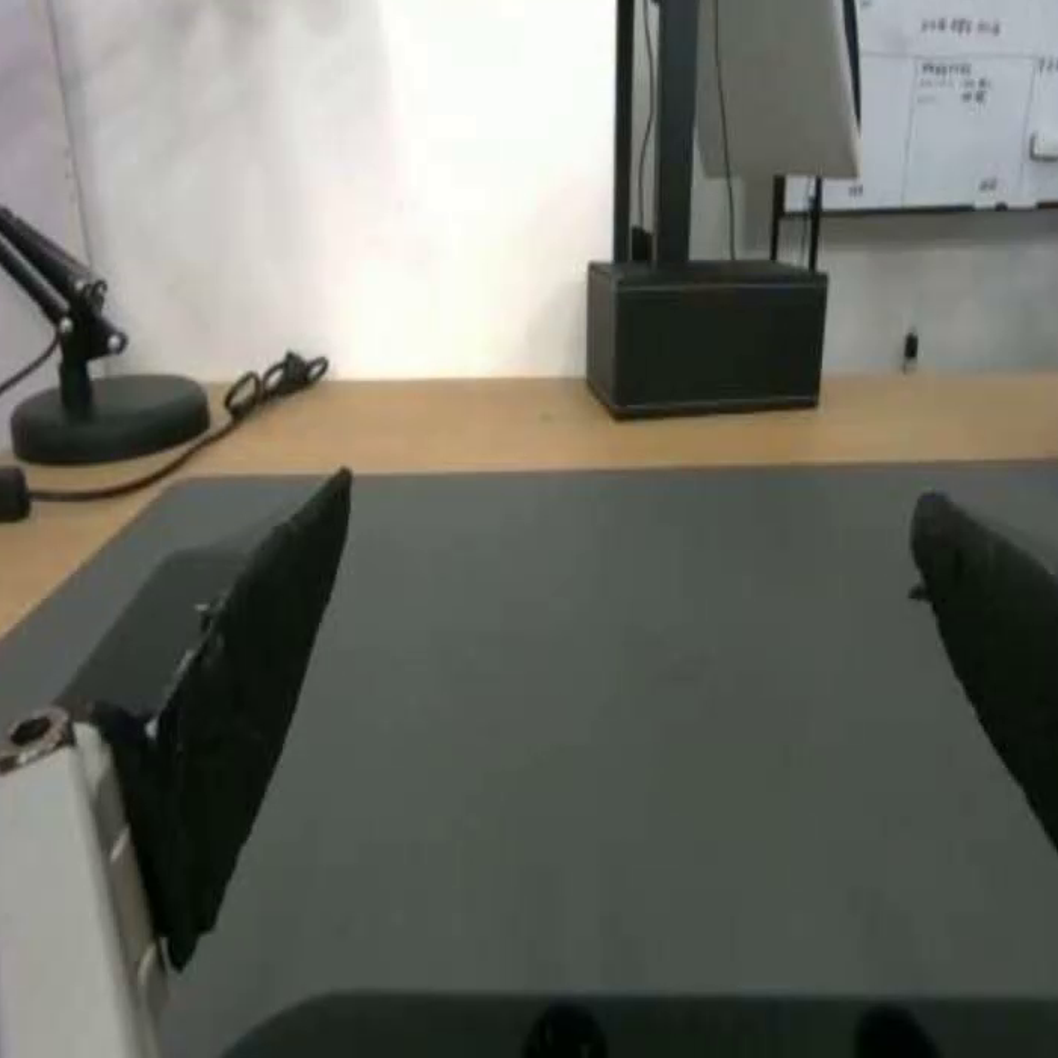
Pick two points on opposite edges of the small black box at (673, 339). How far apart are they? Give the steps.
Physical span ≈ 21.7 cm
Edges: (586, 341), (822, 338)
Span in the image = sqrt((822 - 586)^2 + (341 - 338)^2) = 236 px
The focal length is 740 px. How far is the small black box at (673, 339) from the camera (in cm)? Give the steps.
Distance from the camera = focal length * physical span / span in the image = 740 * 21.7 / 236 = 68.0 cm
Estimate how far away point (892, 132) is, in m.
2.624
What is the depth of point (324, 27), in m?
0.710
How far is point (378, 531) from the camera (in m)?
0.456
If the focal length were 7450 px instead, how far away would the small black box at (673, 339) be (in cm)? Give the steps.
Distance from the camera = focal length * physical span / span in the image = 7450 * 21.7 / 236 = 685.0 cm
